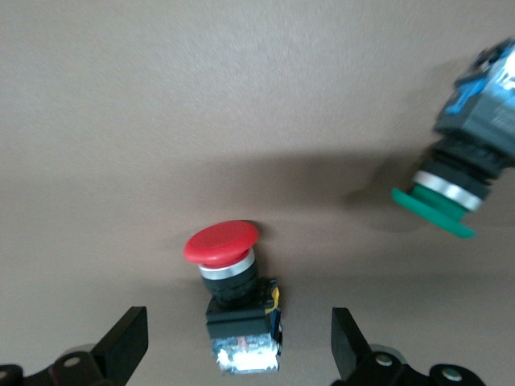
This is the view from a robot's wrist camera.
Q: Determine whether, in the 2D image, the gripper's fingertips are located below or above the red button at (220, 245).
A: Below
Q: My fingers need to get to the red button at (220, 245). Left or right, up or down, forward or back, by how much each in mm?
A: Left: 9 mm; up: 39 mm; back: 7 mm
